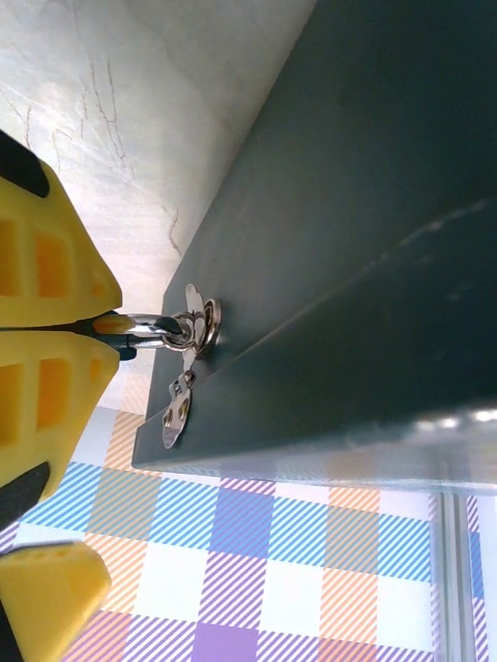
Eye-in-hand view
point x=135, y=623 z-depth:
535 mm
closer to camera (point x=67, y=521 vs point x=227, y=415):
point x=227, y=415
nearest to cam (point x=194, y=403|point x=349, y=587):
point x=194, y=403
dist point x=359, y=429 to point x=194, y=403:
58 mm
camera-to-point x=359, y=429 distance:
40 mm
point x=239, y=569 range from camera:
584 mm
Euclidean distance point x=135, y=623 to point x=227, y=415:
616 mm
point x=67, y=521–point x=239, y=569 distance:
253 mm
